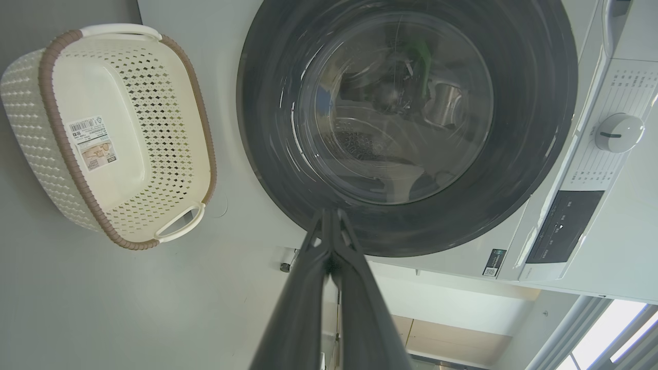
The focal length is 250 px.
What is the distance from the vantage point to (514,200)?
37.7 cm

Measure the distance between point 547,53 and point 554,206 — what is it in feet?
0.856

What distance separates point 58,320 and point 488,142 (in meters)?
0.735

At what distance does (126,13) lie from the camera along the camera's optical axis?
1.354 ft

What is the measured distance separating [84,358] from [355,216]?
54.3 cm

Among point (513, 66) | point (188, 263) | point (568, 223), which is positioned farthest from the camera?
point (188, 263)

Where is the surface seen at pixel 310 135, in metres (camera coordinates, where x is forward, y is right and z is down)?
(0.468, -0.032, -0.082)

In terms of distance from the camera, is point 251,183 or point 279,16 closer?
point 279,16

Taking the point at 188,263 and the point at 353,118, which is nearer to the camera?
the point at 353,118

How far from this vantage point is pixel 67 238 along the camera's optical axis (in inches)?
14.93

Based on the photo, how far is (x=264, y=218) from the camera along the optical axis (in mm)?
537

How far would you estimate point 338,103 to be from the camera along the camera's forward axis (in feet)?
1.435

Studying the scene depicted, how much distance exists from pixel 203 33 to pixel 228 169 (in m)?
0.243

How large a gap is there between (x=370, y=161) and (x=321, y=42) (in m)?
0.216

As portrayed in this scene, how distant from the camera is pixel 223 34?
15.55 inches

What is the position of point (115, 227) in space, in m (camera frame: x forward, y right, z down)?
(0.369, -0.323, 0.072)

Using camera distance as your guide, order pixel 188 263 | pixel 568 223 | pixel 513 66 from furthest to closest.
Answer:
pixel 188 263, pixel 568 223, pixel 513 66

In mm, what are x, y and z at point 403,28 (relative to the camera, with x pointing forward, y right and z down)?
(366, 113, -226)

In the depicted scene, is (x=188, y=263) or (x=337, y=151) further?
(x=188, y=263)

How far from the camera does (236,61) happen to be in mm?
409

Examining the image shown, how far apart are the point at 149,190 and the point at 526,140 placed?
2.074 feet

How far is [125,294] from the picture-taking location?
492 millimetres

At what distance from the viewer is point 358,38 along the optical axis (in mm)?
386
